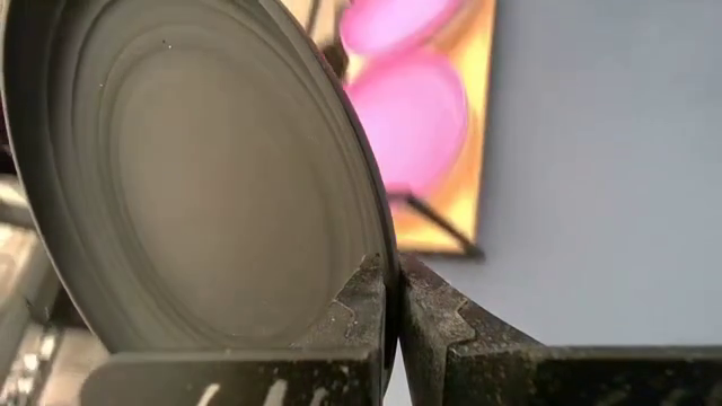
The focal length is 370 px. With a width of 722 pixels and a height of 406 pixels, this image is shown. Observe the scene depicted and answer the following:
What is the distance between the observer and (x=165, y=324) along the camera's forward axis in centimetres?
17.5

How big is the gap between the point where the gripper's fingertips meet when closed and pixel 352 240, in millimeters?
19

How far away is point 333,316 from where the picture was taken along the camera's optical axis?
2.59 inches

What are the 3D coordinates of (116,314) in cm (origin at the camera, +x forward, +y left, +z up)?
(17.9, 12.3, -5.3)

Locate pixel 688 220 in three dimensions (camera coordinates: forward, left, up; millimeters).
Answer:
(290, -260, -11)

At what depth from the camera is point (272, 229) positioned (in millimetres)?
138

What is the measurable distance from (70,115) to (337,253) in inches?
5.66

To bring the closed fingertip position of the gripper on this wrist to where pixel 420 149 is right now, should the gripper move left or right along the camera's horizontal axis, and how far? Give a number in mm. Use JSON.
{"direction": "right", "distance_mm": 46}

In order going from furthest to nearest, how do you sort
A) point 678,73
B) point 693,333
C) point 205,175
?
point 678,73, point 693,333, point 205,175

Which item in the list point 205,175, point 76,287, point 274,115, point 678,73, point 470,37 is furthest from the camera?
point 470,37

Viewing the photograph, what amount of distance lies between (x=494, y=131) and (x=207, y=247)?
0.348 metres

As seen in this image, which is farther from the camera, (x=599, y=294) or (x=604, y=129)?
(x=604, y=129)

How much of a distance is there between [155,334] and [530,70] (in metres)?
0.432

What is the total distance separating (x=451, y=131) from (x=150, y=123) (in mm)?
268

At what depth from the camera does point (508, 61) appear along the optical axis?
0.431 m

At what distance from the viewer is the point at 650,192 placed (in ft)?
1.019

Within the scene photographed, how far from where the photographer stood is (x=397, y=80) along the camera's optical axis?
40.9 cm

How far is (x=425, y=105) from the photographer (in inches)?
14.86

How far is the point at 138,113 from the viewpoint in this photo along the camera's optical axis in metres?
0.153

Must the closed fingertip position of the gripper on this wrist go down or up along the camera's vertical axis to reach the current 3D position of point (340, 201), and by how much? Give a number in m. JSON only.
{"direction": "up", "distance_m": 0.021}

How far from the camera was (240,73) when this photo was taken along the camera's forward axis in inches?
4.88

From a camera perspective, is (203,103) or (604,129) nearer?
(203,103)

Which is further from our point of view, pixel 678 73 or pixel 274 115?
pixel 678 73

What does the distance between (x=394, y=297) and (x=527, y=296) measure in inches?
11.51

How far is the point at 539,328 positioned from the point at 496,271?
63mm

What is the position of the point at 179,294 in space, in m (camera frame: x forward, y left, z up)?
(0.169, 0.086, -0.041)

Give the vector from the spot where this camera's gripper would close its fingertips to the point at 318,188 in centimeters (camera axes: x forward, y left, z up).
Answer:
(1.3, 2.5, 2.5)
